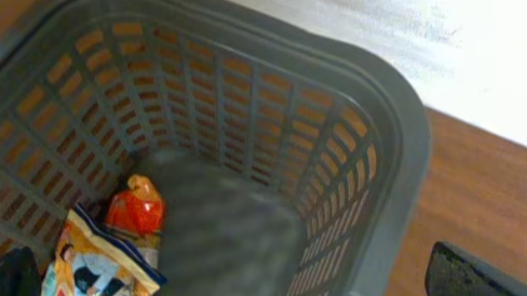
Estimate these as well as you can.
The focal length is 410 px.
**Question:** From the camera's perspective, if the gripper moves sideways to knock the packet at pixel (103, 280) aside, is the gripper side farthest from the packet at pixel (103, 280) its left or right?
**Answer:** Right

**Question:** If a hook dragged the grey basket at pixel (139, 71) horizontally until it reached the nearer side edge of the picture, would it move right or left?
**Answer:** Left

